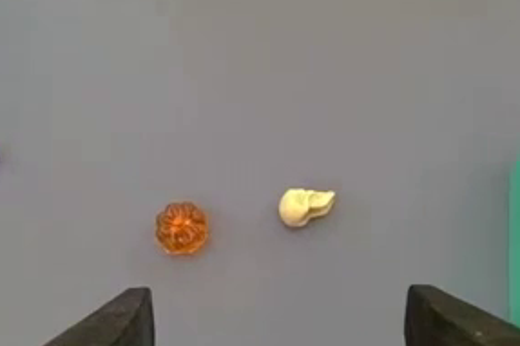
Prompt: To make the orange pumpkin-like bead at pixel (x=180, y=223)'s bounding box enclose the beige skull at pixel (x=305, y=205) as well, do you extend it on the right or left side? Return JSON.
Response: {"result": "right"}

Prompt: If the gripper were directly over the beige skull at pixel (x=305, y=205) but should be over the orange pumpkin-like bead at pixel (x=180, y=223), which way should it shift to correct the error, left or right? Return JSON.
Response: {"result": "left"}

